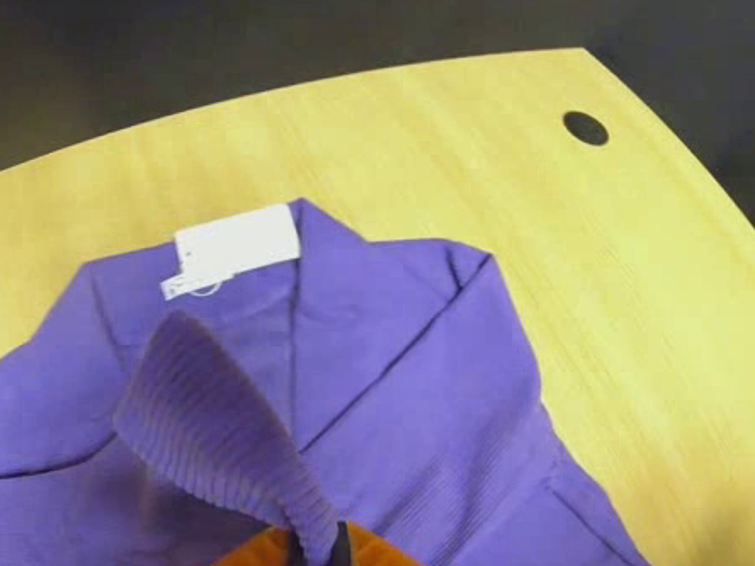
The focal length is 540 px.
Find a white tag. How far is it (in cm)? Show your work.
Pixel: (242, 242)
Opposite edges: (181, 264), (295, 231)
Size in pixels = sqrt((295 - 181)^2 + (264 - 231)^2) = 119 px
True size: about 9.5 cm
Distance from the camera = focal length * true size / size in pixels = 540 * 9.5 / 119 = 43.1 cm
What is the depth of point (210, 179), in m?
0.45
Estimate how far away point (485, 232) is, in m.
0.44
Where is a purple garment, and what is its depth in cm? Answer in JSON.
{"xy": [369, 335], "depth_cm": 39.2}
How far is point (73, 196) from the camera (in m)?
0.43
